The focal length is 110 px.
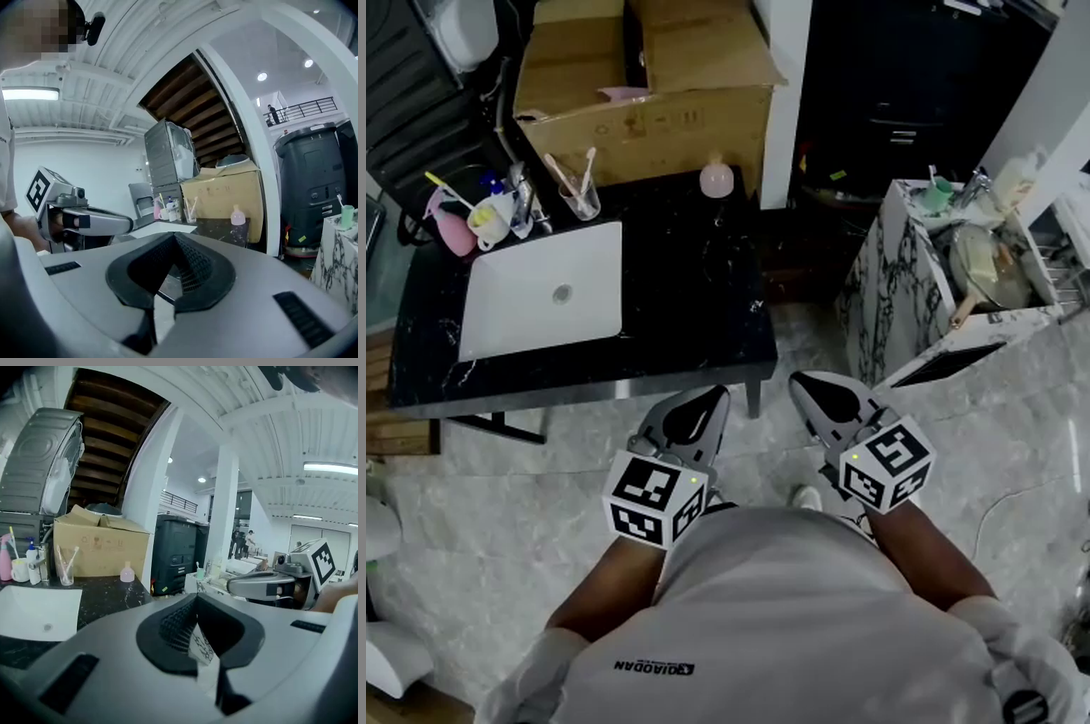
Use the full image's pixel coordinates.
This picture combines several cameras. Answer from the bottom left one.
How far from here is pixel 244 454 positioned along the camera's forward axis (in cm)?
140.0

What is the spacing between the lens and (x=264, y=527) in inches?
180.40

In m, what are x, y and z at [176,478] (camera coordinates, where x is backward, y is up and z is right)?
(-6.090, 4.203, -0.243)

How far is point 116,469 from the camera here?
146.3 centimetres

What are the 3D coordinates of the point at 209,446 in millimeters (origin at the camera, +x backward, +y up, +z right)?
(-2983, 3731, 1056)

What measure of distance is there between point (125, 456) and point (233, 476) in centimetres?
166.8

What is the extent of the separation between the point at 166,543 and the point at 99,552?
2.324ft

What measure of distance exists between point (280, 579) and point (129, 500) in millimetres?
2003

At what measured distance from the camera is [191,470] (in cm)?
513.6

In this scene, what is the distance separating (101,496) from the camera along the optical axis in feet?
6.36

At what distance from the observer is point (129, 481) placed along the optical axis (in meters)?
2.07

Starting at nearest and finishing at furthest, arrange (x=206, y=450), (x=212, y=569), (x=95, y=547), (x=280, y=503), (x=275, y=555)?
(x=95, y=547), (x=212, y=569), (x=280, y=503), (x=206, y=450), (x=275, y=555)

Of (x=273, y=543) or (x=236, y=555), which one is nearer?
(x=236, y=555)

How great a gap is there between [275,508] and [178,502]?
17.321ft

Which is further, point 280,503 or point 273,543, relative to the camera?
point 273,543

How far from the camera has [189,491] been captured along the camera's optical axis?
6.68 metres

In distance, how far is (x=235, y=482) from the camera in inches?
47.33
